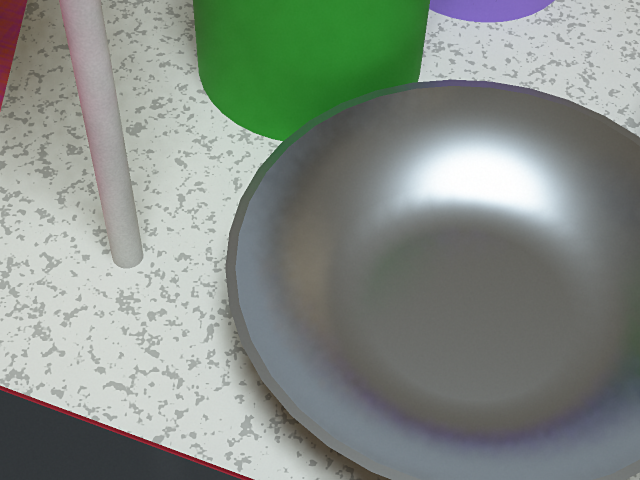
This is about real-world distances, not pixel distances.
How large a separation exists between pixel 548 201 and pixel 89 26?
0.560 feet

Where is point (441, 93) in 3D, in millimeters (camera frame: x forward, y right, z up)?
(378, 41, 50)

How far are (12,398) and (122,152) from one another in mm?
79

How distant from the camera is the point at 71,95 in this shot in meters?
0.412

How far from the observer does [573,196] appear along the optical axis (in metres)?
0.375

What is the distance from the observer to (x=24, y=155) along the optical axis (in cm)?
39.4

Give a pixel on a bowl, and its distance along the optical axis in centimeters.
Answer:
(450,283), 36.1 centimeters

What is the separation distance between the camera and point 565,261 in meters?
0.368

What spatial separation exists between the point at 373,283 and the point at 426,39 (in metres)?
0.121

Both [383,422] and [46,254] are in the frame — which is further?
[46,254]

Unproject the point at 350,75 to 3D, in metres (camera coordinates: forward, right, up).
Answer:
(0.377, 0.010, 0.056)

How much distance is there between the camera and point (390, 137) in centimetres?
37.8

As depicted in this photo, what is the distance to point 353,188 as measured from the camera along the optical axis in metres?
0.374

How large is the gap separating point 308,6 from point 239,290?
9.3cm

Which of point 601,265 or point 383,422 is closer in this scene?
point 383,422

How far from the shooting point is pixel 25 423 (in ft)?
1.058

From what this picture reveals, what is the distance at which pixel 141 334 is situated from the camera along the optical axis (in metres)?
0.351

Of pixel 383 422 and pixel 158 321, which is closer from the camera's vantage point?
pixel 383 422
